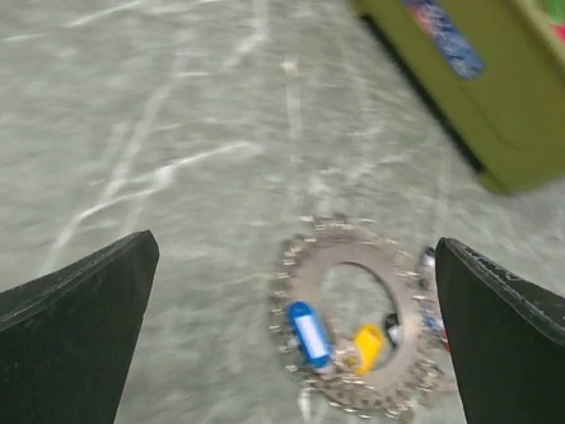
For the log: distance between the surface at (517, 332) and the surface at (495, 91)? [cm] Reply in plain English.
Approximately 47.0 cm.

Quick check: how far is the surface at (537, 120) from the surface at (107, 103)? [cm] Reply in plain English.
Around 40.3 cm, point to point.

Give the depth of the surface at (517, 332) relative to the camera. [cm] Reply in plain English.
It's roughly 8.9 cm from the lens.

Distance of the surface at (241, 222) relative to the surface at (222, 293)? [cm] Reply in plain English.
The distance is about 5.8 cm.

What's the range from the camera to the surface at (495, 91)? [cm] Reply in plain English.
The camera is 49.8 cm from the surface at (495, 91).

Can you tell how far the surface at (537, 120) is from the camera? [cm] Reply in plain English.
48.3 cm from the camera.

